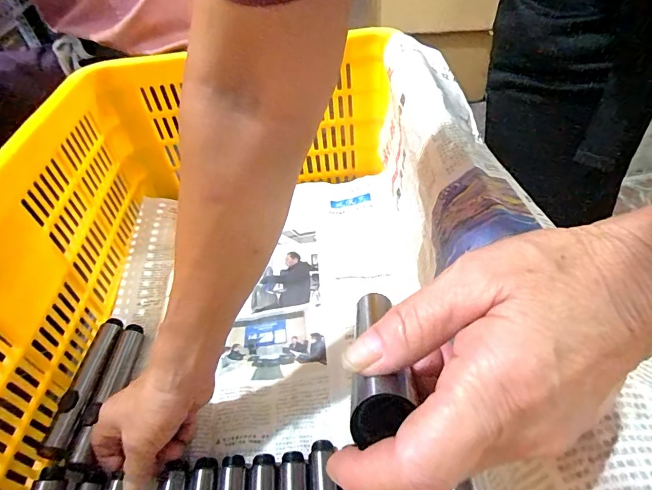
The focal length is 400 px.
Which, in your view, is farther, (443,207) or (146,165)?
(146,165)

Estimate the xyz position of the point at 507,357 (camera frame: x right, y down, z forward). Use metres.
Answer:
(0.056, 0.034, 0.123)

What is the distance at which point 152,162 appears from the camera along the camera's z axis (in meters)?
0.616

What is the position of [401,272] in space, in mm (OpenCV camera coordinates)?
(95, 35, 506)

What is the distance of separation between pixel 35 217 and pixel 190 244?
0.730ft

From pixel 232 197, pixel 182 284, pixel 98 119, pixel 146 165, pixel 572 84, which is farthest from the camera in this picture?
pixel 146 165

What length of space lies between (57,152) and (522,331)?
0.490 m

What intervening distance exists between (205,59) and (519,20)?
1.051 ft

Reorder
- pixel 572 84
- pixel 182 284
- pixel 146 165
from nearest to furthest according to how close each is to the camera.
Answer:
1. pixel 182 284
2. pixel 572 84
3. pixel 146 165

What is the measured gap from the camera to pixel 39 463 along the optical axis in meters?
0.373

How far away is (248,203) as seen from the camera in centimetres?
26.8

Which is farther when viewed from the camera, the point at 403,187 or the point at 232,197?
the point at 403,187

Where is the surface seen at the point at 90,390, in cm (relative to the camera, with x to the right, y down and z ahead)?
(-23.6, 14.6, 40.4)

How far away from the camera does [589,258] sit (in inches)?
5.62

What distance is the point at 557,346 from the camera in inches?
4.92

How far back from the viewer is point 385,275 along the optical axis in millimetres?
505

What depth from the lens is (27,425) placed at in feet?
1.166

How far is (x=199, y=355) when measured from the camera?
1.030 feet

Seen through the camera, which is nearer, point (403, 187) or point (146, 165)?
point (403, 187)

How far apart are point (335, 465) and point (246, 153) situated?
182 millimetres

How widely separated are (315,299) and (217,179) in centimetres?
25.6

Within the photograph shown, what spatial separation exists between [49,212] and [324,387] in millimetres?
334

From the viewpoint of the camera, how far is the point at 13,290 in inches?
13.88
